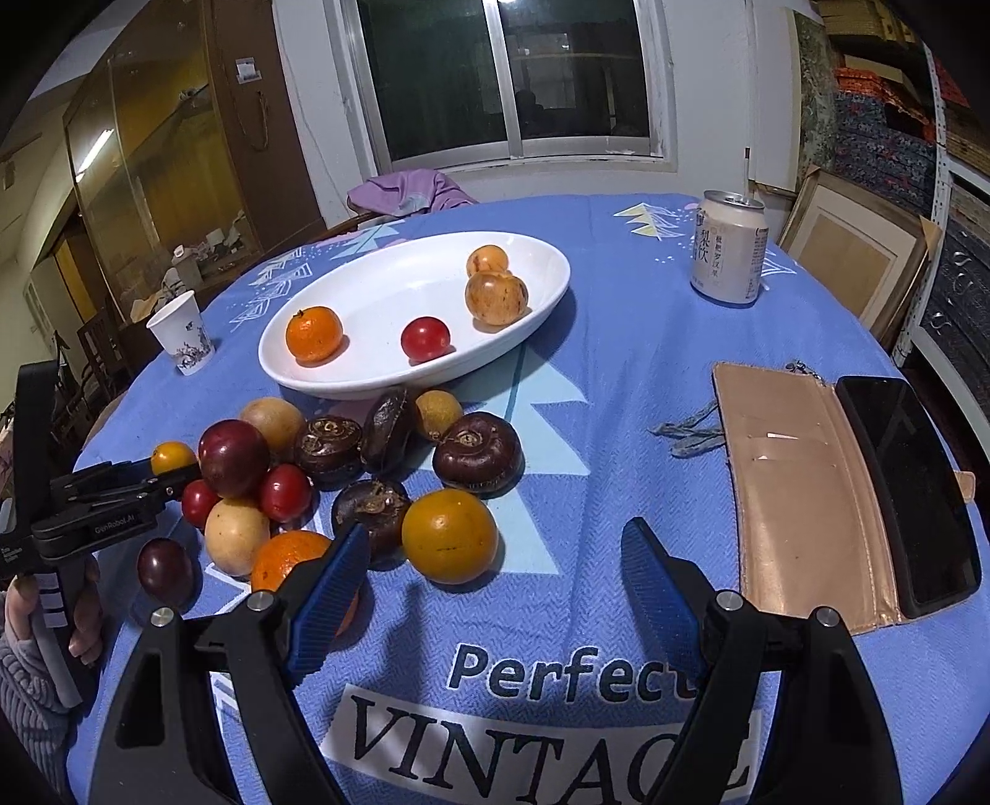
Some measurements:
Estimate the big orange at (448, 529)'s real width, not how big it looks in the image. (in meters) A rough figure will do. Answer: 0.04 m.
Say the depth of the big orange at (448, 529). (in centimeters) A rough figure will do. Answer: 13 cm.
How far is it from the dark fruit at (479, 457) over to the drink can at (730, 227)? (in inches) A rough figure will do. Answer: 10 in.
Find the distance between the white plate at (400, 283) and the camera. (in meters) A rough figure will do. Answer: 0.36 m.
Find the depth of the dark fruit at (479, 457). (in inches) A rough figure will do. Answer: 7 in.
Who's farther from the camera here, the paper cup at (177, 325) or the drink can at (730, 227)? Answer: The paper cup.
